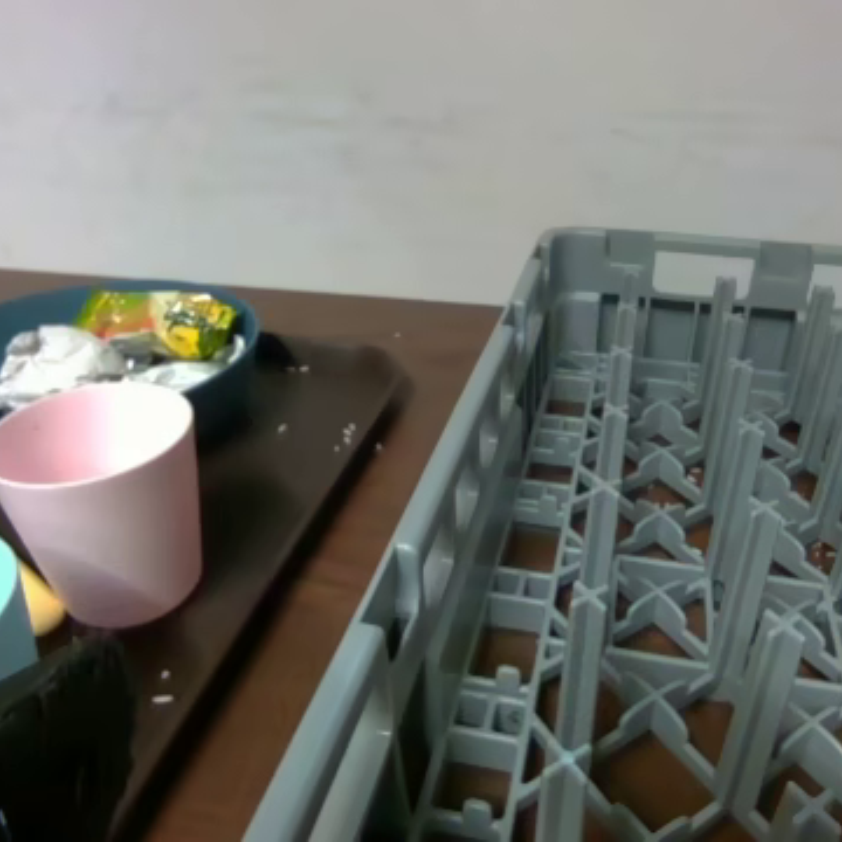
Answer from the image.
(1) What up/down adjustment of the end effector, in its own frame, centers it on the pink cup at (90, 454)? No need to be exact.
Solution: 3 inches down
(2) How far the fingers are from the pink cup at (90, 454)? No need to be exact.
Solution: 11 inches
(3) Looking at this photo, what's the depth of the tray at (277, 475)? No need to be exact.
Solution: 16 inches
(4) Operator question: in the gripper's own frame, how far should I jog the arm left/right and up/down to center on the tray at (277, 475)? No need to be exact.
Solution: 5 inches left, 5 inches down
